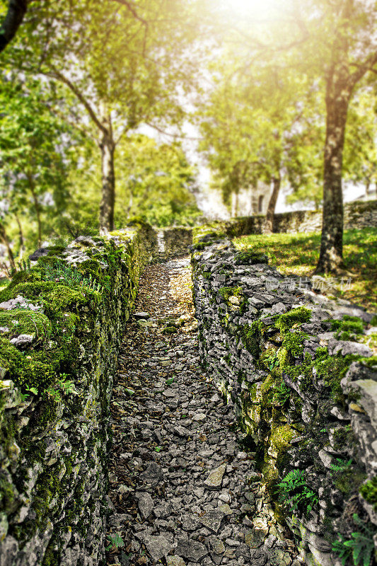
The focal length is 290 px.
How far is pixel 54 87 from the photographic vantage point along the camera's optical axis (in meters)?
15.3

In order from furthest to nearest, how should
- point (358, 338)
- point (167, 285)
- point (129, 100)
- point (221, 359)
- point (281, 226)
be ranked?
1. point (281, 226)
2. point (129, 100)
3. point (167, 285)
4. point (221, 359)
5. point (358, 338)

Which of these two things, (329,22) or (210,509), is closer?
(210,509)

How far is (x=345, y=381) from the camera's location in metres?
2.50

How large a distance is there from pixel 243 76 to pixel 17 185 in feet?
57.4

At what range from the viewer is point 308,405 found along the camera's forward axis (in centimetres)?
320

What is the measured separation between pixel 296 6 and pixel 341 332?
1113 cm

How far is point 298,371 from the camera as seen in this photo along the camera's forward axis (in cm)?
338

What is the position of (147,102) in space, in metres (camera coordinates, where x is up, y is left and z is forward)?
(9.37, 2.13, 14.95)

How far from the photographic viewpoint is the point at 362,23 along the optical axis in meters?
8.25

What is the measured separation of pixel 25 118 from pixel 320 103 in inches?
567

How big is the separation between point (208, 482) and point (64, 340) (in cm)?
302

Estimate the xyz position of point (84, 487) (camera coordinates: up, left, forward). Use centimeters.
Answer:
(-228, 116, 322)

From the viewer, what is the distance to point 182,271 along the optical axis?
1270 centimetres

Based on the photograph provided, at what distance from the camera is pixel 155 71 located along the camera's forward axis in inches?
555

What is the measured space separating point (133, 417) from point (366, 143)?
20.1 metres

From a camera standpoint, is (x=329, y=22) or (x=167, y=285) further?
(x=167, y=285)

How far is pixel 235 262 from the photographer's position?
642cm

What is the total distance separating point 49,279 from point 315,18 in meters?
10.6

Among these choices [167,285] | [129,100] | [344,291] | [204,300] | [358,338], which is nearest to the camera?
[358,338]

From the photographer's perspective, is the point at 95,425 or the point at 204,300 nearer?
the point at 95,425

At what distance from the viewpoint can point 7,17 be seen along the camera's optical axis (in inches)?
278

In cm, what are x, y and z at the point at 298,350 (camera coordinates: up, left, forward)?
(-80, -130, 340)
